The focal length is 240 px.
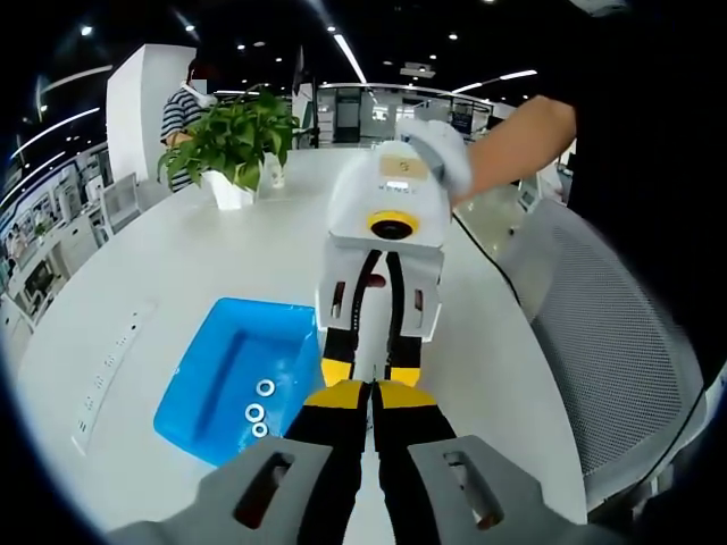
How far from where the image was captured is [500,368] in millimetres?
227

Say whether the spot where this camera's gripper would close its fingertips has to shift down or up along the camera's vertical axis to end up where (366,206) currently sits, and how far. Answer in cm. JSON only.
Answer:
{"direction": "up", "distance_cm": 9.2}

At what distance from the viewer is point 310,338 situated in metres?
0.206

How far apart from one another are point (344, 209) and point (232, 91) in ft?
19.011

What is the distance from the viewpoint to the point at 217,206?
619 millimetres

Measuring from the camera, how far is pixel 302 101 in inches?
59.67

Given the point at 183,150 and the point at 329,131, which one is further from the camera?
the point at 329,131

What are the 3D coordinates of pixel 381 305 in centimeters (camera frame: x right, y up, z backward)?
(1.7, -4.2, -30.8)

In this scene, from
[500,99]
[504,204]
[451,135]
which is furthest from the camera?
[500,99]

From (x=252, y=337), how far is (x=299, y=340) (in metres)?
0.059

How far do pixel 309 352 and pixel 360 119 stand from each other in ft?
21.103

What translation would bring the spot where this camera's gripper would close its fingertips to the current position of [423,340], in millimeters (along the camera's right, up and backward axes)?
(35, 12, -44)

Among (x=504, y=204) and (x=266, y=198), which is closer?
(x=266, y=198)

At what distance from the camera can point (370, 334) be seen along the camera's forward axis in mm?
269

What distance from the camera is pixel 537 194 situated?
1728mm

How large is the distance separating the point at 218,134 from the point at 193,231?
0.806 feet

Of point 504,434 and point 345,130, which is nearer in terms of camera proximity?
point 504,434

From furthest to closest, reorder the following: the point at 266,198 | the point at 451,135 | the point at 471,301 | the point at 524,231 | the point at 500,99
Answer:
the point at 500,99 > the point at 266,198 > the point at 524,231 > the point at 471,301 > the point at 451,135

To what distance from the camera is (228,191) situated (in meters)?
0.549

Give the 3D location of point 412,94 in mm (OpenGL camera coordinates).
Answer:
(1102, 4411, -4659)

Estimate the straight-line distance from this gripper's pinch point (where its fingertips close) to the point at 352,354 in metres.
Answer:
0.043

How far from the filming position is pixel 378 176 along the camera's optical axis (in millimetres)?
111

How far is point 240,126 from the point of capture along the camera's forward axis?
40.9 centimetres

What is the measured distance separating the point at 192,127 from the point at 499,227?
287.5 cm

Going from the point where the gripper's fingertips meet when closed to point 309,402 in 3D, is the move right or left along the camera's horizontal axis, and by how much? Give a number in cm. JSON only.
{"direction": "left", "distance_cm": 2.6}

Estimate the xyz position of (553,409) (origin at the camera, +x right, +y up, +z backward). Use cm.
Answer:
(20.5, -15.0, -17.2)
